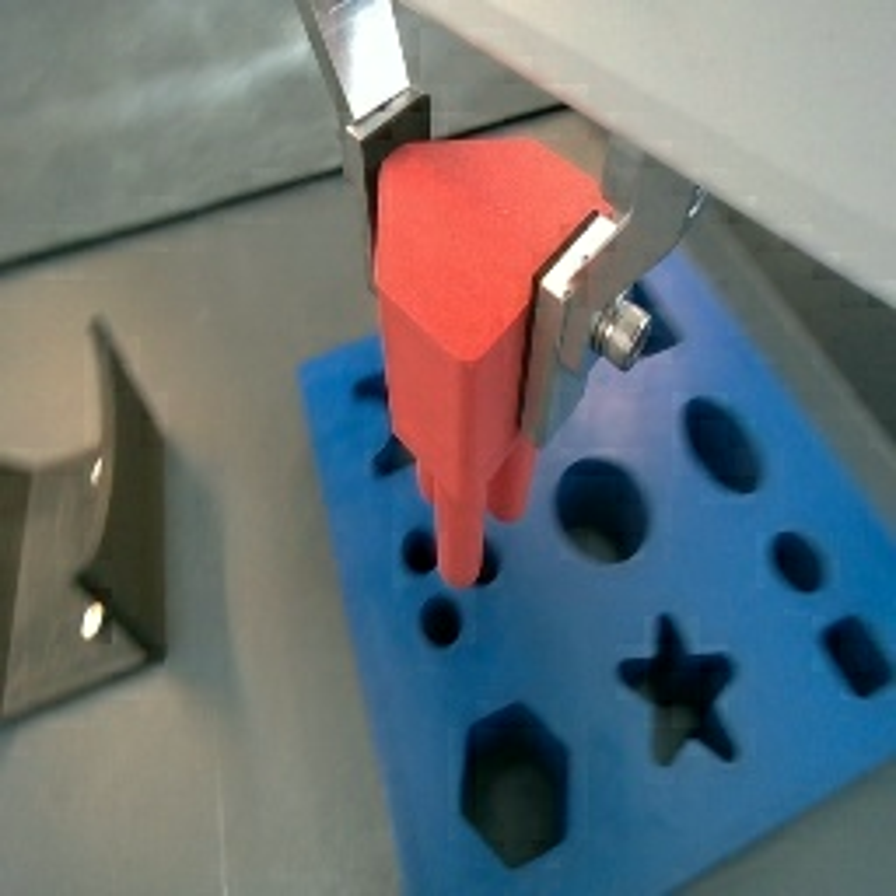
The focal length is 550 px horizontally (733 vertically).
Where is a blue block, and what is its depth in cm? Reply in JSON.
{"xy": [684, 645], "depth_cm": 21.8}
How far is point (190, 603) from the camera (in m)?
0.290
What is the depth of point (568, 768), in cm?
20.1
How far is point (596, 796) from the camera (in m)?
0.193
